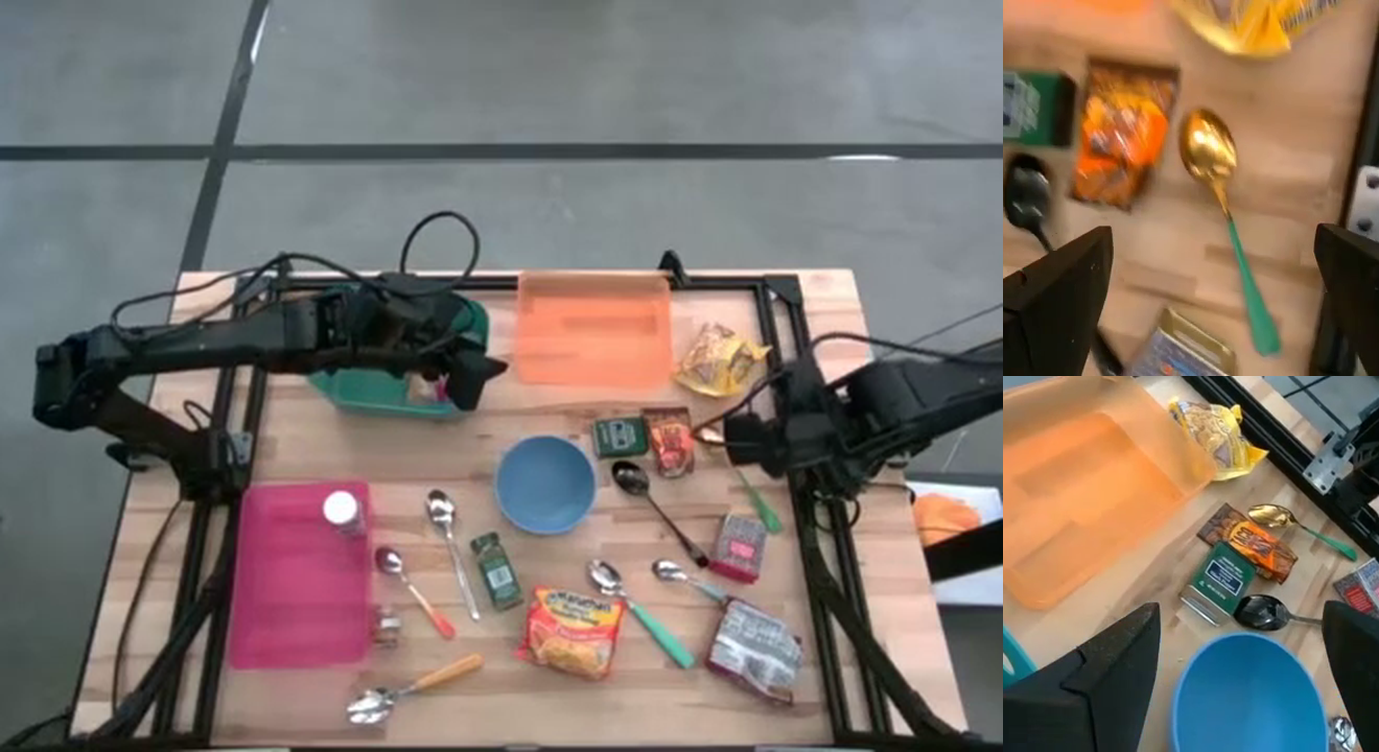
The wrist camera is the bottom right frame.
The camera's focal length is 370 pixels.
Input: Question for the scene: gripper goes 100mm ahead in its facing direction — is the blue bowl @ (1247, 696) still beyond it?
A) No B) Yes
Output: B
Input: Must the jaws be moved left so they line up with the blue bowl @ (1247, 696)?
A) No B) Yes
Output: A
